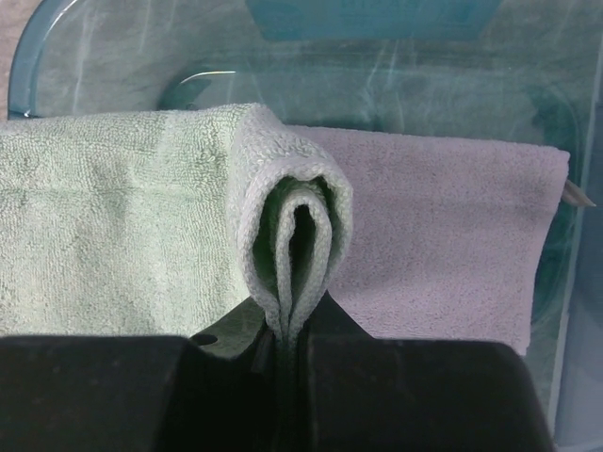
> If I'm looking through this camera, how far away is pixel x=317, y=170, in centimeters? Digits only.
9.0
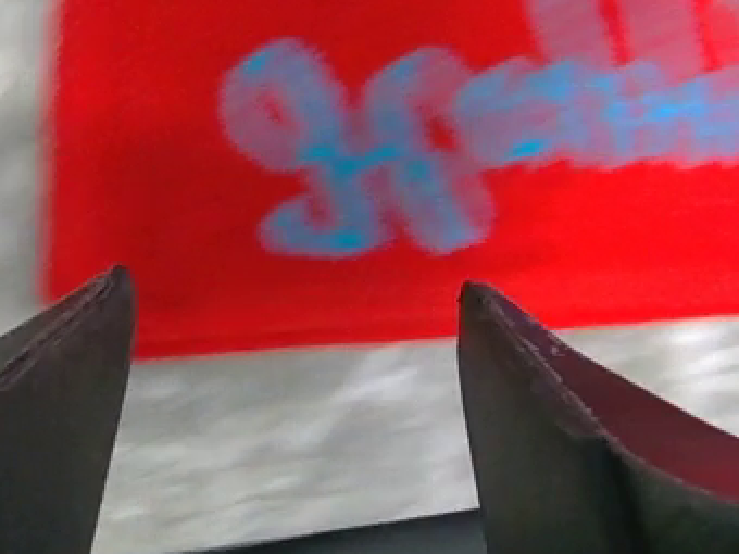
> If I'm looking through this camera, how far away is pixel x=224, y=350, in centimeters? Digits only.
21.3
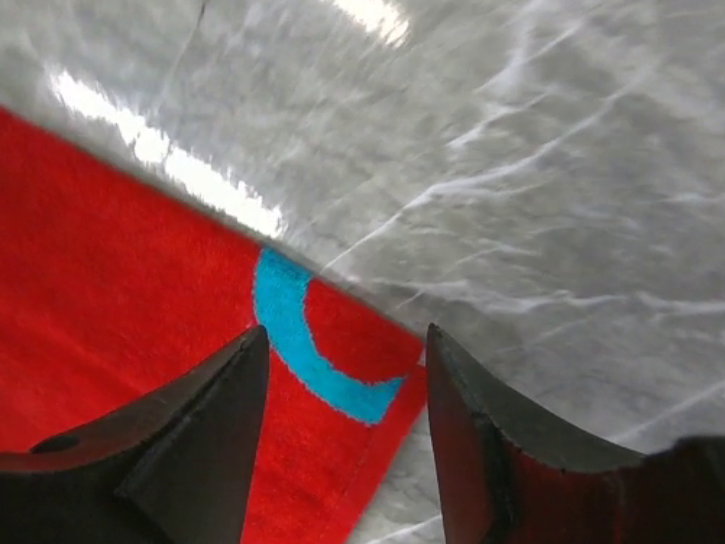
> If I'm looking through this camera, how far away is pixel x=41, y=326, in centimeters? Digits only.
21.4
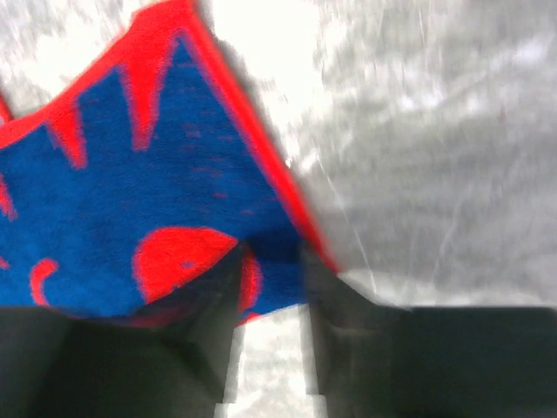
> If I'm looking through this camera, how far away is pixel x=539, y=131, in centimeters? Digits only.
10.8
